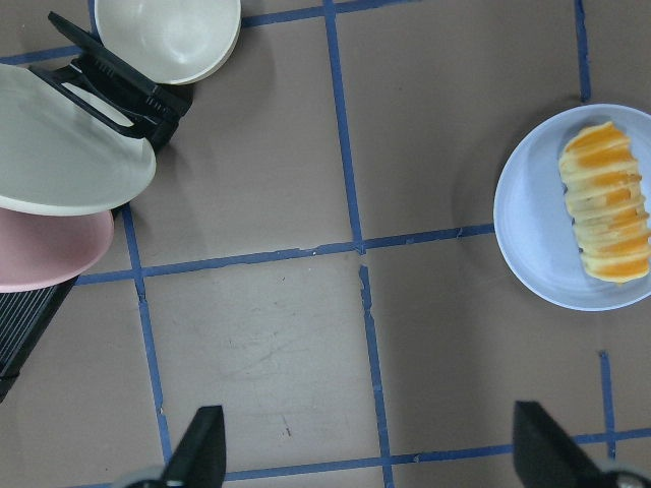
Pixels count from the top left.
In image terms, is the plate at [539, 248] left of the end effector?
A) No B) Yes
A) No

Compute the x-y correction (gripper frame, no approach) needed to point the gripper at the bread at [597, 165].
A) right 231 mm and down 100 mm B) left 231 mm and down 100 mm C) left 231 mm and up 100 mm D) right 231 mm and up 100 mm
D) right 231 mm and up 100 mm

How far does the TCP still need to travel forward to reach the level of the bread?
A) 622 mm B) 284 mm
B) 284 mm

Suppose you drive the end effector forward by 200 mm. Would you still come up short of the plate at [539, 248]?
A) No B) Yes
B) Yes

